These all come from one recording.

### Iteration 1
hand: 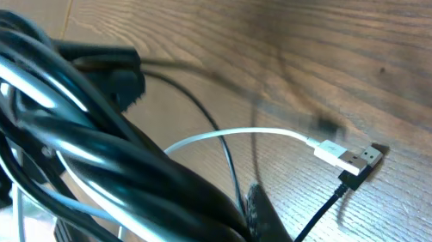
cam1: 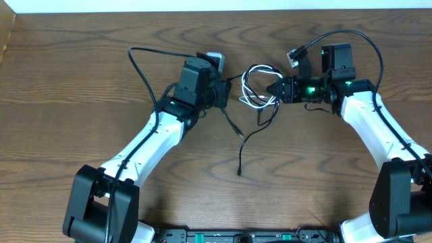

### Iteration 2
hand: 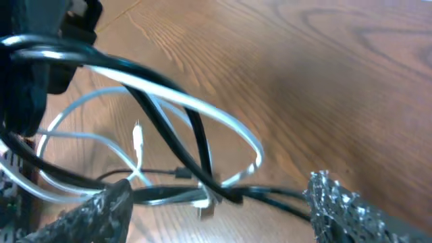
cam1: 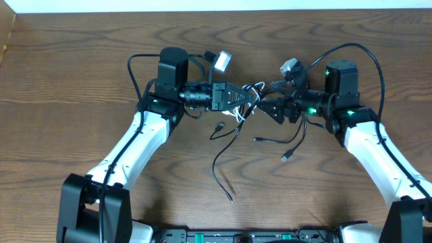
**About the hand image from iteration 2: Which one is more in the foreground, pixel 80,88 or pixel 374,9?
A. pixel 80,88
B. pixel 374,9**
B

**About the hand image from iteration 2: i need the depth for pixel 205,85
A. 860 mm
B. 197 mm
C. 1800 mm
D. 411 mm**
D

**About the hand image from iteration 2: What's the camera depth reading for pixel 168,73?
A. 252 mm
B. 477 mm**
B

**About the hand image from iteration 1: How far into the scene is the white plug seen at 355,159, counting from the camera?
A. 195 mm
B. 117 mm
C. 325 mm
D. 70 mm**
A

